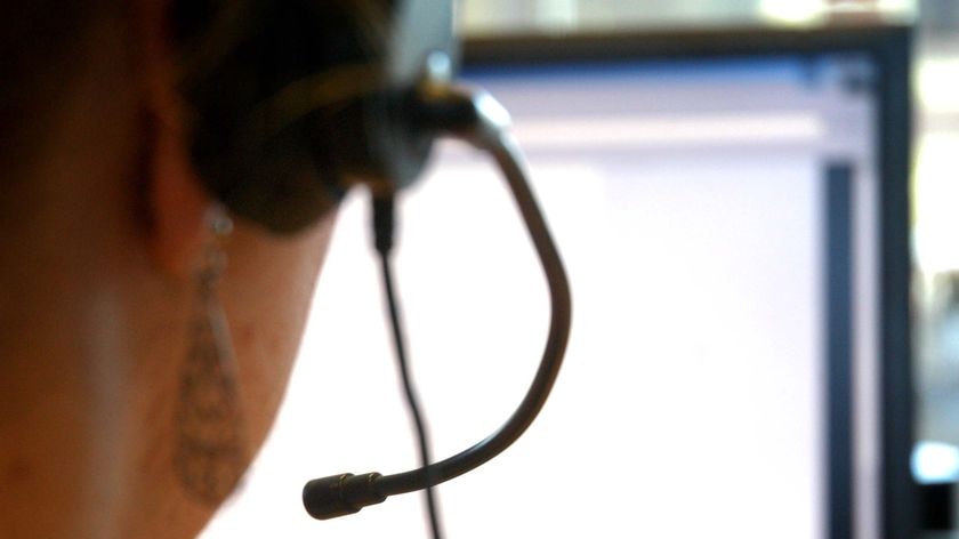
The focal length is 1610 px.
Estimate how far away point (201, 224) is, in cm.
39.9
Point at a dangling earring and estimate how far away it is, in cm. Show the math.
Pixel: (210, 387)
Opposite edges: (210, 504), (212, 211)
Span in the image = sqrt((212 - 210)^2 + (504 - 211)^2) = 293 px
Actual span: about 7.5 cm
Distance = focal length * actual span / span in the image = 1610 * 7.5 / 293 = 41.2 cm
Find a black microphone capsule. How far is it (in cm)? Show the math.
Pixel: (340, 495)
Opposite edges: (303, 503), (377, 488)
Span in the image = sqrt((377 - 303)^2 + (503 - 488)^2) = 76 px
Actual span: about 2.0 cm
Distance = focal length * actual span / span in the image = 1610 * 2.0 / 76 = 42.4 cm
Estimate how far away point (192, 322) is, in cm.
40.7
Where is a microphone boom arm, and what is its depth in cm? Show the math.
Pixel: (505, 152)
Opposite edges: (422, 488), (505, 111)
Span in the image = sqrt((505 - 422)^2 + (488 - 111)^2) = 386 px
Actual span: about 9.6 cm
Distance = focal length * actual span / span in the image = 1610 * 9.6 / 386 = 40.0 cm
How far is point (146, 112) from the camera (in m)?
0.390
